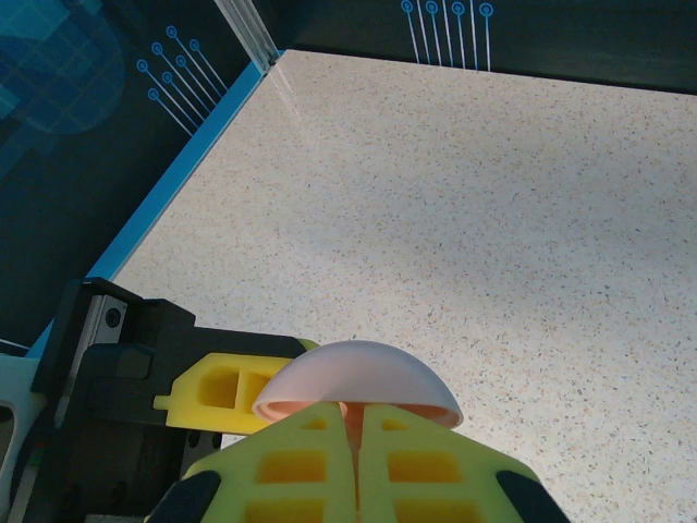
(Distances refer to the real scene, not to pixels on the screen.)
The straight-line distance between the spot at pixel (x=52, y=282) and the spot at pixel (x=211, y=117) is 37.6 centimeters.
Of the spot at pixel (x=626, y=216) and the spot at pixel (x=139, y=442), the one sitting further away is the spot at pixel (x=626, y=216).
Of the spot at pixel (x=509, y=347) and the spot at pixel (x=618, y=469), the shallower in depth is the spot at pixel (x=618, y=469).
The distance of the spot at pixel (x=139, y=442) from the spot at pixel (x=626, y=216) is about 46.7 centimeters.
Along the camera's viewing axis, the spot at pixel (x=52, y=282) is 65.0 centimeters out.
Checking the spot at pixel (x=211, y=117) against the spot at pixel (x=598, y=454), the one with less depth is the spot at pixel (x=598, y=454).
